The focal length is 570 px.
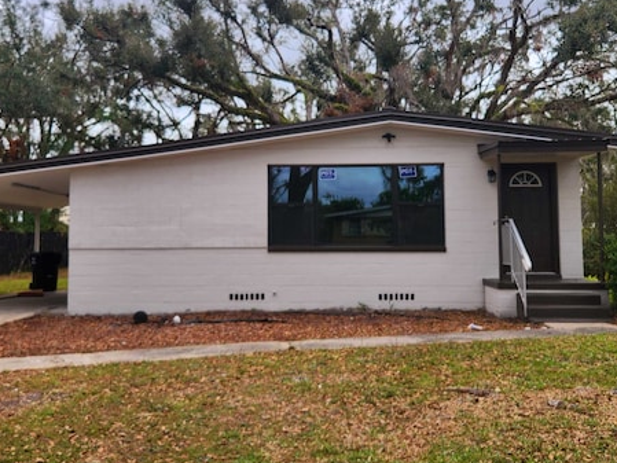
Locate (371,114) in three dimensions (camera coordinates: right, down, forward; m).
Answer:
(1.03, -1.91, 9.22)

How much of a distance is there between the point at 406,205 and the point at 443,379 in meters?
4.76

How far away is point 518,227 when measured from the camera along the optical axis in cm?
965

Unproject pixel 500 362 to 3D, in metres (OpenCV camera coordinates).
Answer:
(1.89, 1.28, 5.72)

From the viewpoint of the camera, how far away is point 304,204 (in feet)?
31.5

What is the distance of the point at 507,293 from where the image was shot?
8677mm

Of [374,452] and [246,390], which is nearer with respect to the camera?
[374,452]

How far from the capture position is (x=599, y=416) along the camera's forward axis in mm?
4037

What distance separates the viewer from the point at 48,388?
5.23 m

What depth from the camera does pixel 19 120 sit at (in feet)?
61.2

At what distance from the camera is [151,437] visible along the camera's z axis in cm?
394

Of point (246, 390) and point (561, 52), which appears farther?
point (561, 52)

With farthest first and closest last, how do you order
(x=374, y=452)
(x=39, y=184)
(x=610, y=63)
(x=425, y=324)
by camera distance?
1. (x=610, y=63)
2. (x=39, y=184)
3. (x=425, y=324)
4. (x=374, y=452)

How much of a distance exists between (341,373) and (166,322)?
422 centimetres

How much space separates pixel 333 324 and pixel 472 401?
4018mm

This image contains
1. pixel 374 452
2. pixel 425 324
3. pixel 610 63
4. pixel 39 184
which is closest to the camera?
pixel 374 452

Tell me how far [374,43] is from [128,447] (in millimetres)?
16074

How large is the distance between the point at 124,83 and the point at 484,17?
12.2 m

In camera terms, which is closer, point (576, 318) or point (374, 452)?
point (374, 452)

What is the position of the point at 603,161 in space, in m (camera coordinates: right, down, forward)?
(8.39, -2.01, 16.33)

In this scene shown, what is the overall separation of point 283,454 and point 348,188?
6.43 metres

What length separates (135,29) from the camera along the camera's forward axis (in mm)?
18141

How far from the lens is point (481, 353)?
613cm
